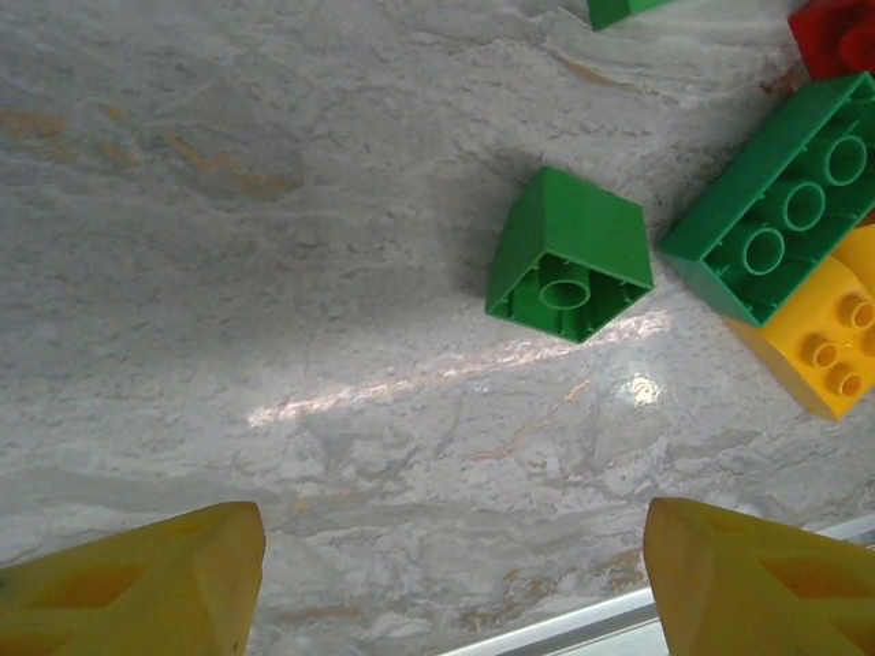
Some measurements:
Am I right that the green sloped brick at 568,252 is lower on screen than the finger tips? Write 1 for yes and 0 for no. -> 0.
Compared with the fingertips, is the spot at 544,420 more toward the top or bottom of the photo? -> The spot at 544,420 is closer to the top edge than the fingertips.
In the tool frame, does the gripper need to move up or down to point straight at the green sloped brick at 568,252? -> To aim directly at the green sloped brick at 568,252, the end effector must shift, in its own frame, up.
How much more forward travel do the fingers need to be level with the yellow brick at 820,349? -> The fingertips would draw level with the yellow brick at 820,349 after a forward move of 7.4cm.
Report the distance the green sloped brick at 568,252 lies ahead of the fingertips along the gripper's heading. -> Depth-wise, along the approach, the green sloped brick at 568,252 lies in front of the fingers by 5.1cm.
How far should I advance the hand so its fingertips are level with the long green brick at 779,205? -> Along where the gripper points, the separation between its tips and the long green brick at 779,205 is 7.5cm.
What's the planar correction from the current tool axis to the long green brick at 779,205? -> Aligning the claw with the long green brick at 779,205 in the tool frame takes 8.8cm right and 4.0cm up.
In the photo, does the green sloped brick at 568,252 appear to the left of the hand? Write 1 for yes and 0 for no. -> 0
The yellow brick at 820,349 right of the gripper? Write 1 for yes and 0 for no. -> 1
